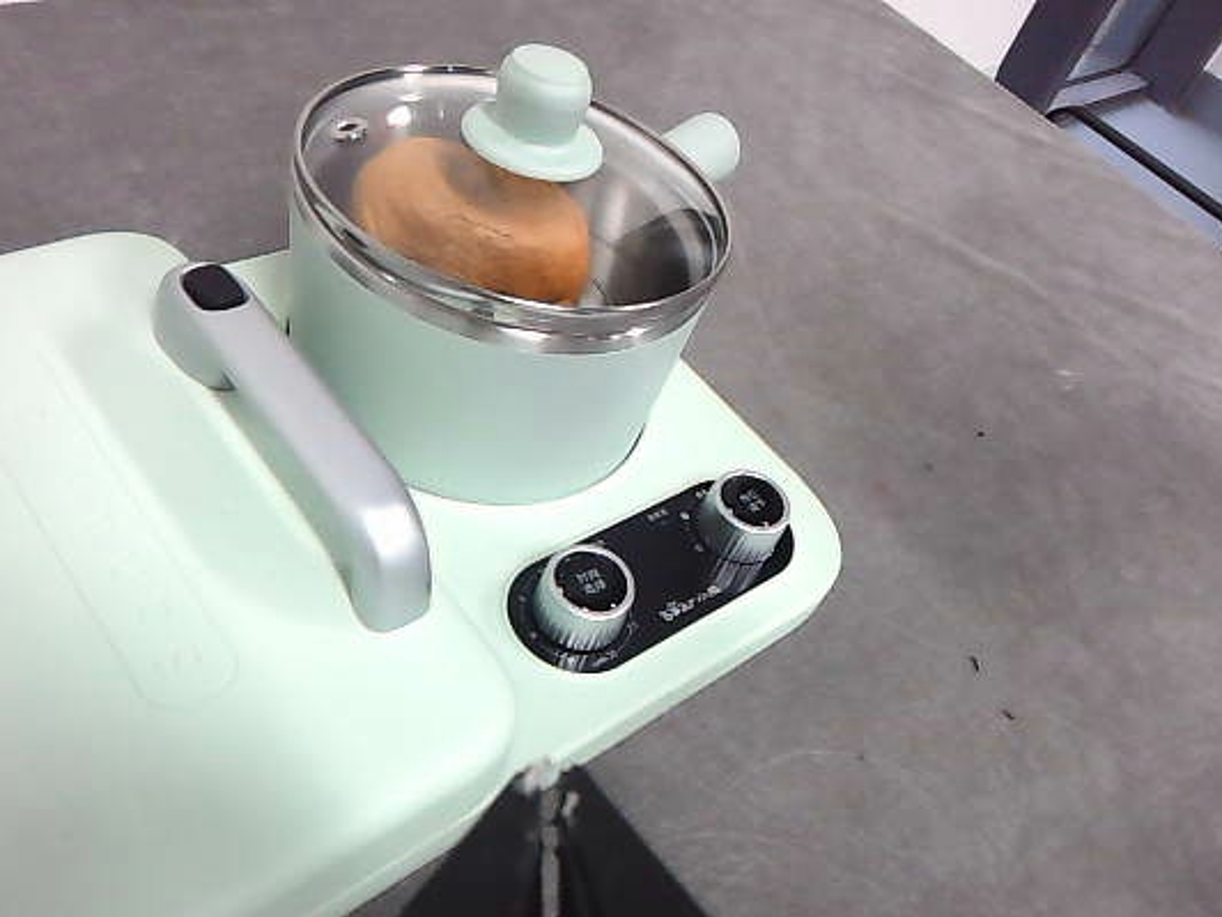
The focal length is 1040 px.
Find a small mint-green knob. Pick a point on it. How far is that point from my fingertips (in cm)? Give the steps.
Where the fingertips would meet: pixel (558, 803), depth ≈ 12.3 cm
Small mint-green knob: pixel (529, 132), depth ≈ 34.9 cm
Forward = object depth - fingertip depth = 34.9 - 12.3 = 22.6 cm
Right of the fingertips ≈ -0.8 cm
Down from the fingertips ≈ -17.0 cm
Total distance = sqrt(forward^2 + right^2 + down^2) = sqrt(22.6^2 + (-0.8)^2 + (-17.0)^2) = 28.3 cm
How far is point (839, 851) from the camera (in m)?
0.408
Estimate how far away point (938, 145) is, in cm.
78.3
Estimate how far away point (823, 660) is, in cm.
46.4
